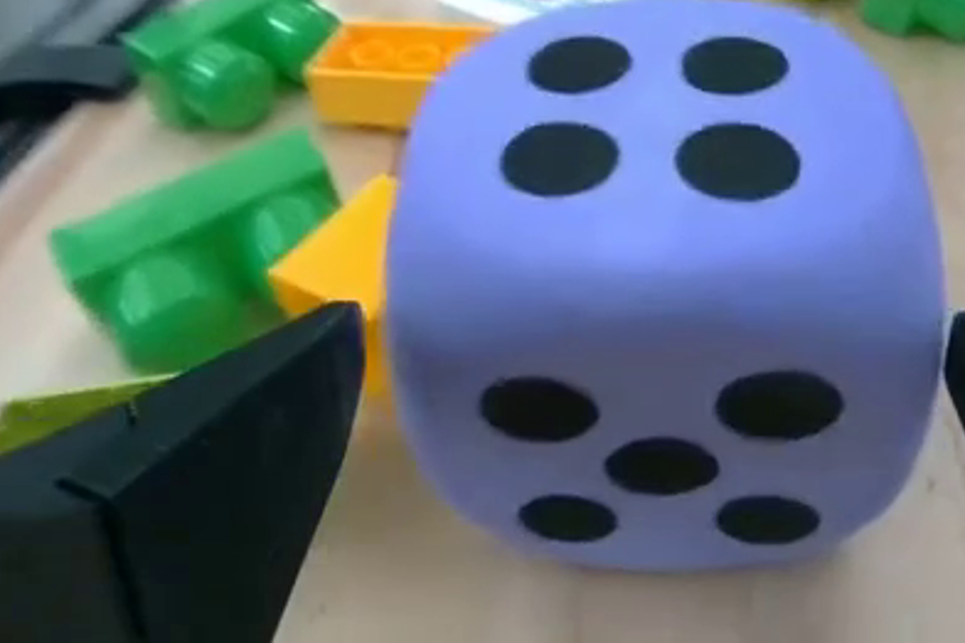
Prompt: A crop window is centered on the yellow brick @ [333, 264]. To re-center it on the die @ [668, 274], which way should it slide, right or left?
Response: right

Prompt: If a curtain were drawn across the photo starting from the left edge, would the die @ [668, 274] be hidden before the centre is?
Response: no

